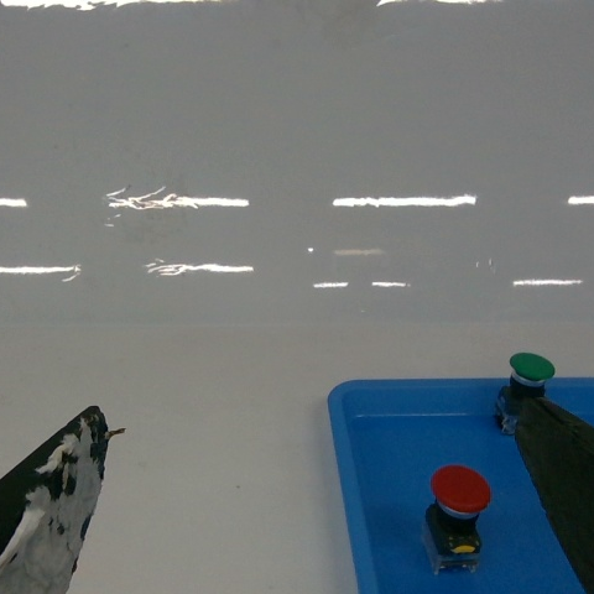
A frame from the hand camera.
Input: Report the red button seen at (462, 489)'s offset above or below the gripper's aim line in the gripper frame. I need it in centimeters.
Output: down: 19.8
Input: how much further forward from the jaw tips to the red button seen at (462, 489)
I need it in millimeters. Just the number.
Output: 145
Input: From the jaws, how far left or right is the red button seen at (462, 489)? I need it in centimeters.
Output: right: 11.7
